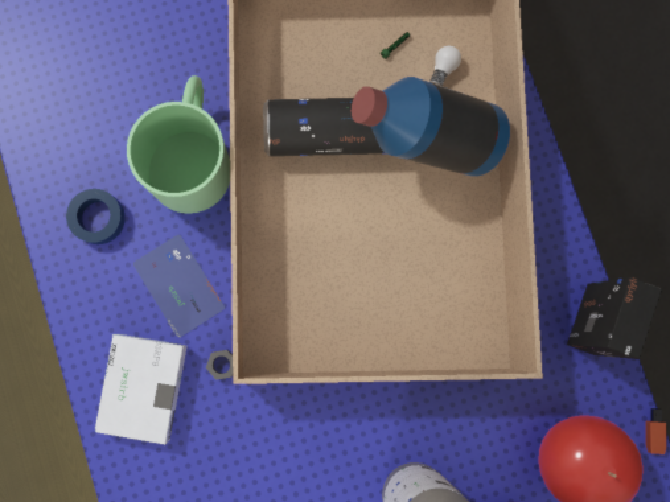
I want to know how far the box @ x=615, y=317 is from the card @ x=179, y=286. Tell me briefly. roughly 38.8 centimeters
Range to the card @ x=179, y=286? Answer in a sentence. The camera is 67.3 centimeters from the card @ x=179, y=286.
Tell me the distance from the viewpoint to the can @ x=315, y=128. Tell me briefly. About 64.4 centimeters.
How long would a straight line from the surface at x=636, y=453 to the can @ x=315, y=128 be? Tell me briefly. About 39.2 centimeters.
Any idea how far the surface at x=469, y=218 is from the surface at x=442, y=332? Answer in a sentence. I'd say 11.3 centimeters.
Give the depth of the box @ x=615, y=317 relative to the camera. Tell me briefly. Roughly 61.3 centimeters from the viewpoint.
